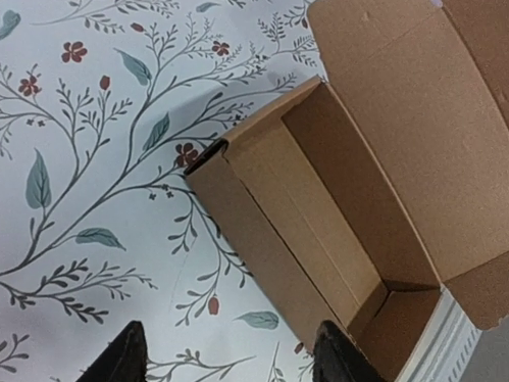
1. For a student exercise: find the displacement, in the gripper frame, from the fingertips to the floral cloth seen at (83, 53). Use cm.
left 9 centimetres; up 6 centimetres; forward 14 centimetres
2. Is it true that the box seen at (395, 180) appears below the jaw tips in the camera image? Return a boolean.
false
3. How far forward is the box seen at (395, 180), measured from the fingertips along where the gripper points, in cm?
13 centimetres
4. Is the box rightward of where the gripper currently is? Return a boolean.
true
